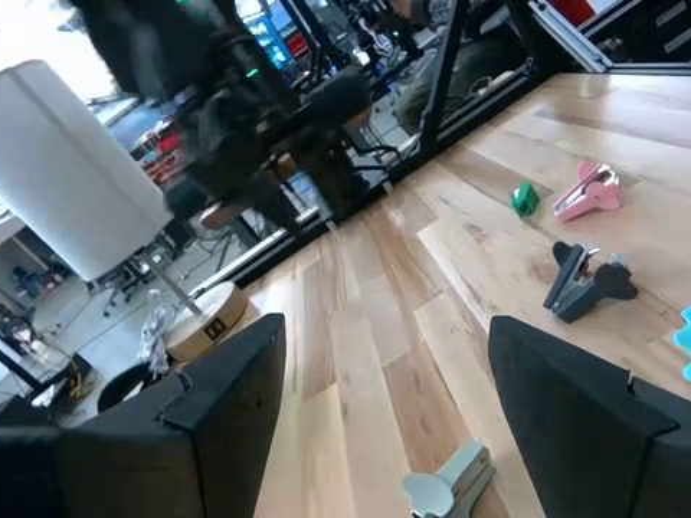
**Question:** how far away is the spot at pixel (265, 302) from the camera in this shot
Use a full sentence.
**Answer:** Looking through the camera, the spot at pixel (265, 302) is about 68.2 cm away.

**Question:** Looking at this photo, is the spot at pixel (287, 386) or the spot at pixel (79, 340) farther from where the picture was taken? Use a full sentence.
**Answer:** Of the spot at pixel (287, 386) and the spot at pixel (79, 340), the one sitting further away is the spot at pixel (79, 340).

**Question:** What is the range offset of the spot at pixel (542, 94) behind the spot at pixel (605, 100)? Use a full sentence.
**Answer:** The depth of the spot at pixel (542, 94) exceeds that of the spot at pixel (605, 100) by 14.2 cm.

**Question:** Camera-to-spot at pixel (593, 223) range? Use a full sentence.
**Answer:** From where the picture was taken, the spot at pixel (593, 223) is about 37.9 cm away.

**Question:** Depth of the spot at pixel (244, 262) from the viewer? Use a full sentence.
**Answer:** From the lens, the spot at pixel (244, 262) is about 84.1 cm away.

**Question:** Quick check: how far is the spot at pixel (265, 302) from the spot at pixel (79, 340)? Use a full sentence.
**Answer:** The spot at pixel (265, 302) and the spot at pixel (79, 340) sit about 446.8 cm from each other.

